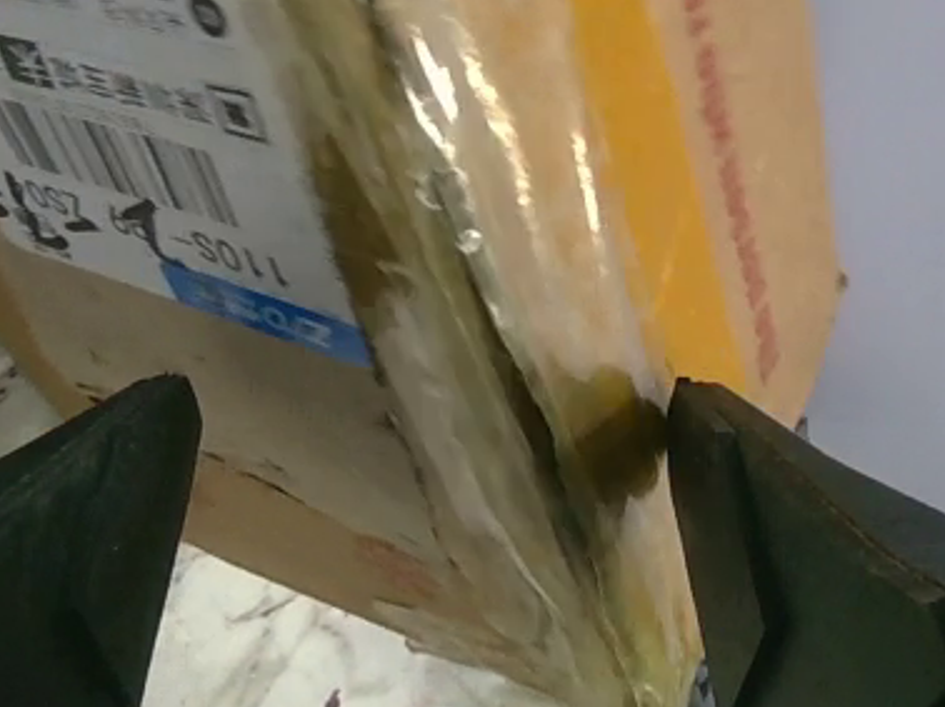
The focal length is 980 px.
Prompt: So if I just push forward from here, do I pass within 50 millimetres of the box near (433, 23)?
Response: no

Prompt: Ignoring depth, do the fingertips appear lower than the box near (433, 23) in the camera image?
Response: yes

